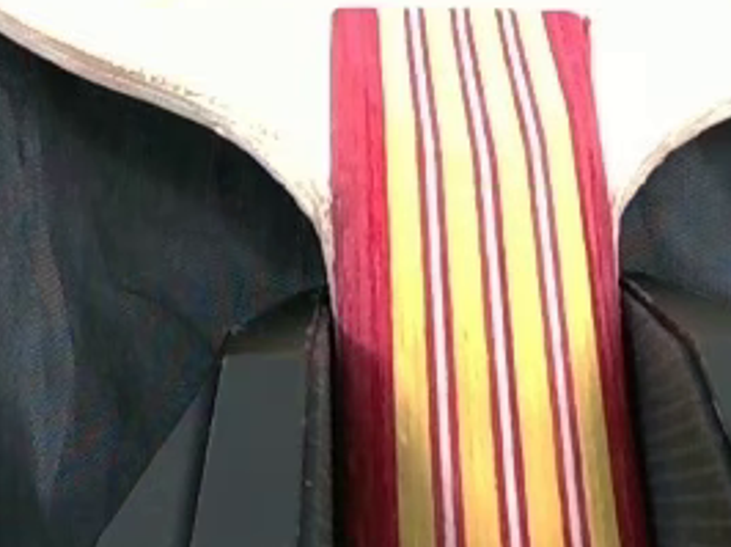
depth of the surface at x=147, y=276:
112 mm.
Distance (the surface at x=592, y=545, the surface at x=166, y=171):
55 mm.
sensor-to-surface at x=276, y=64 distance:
107 mm.
